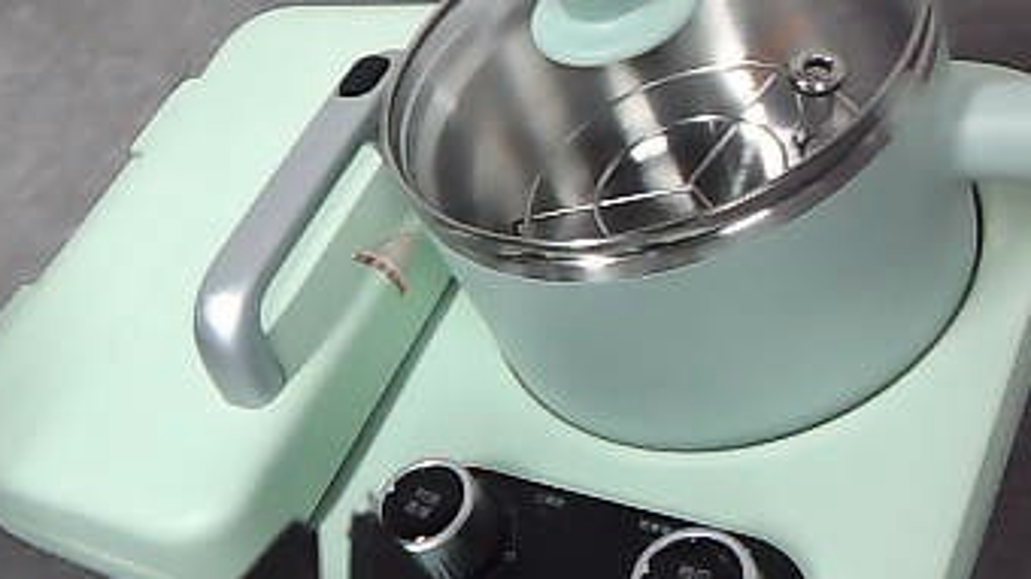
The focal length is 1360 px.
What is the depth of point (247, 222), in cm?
45.1
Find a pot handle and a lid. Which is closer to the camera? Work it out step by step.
Pot handle: pixel (238, 356), depth ≈ 43.5 cm
Lid: pixel (656, 77), depth ≈ 38.5 cm
Compare the depths: 38.5 < 43.5
Closer to the camera: lid
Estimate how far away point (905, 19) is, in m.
0.357
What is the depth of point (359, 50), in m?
0.552
